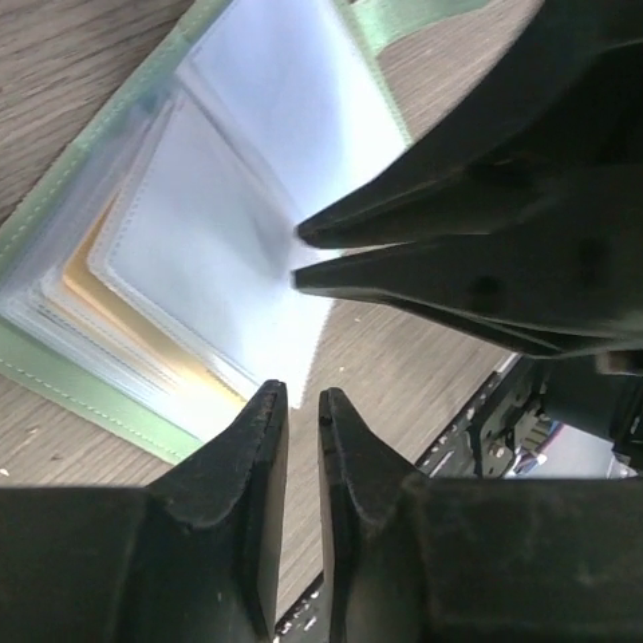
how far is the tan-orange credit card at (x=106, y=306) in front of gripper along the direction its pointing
1.4 centimeters.
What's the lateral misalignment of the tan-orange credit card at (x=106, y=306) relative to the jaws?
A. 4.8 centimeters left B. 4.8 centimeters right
A
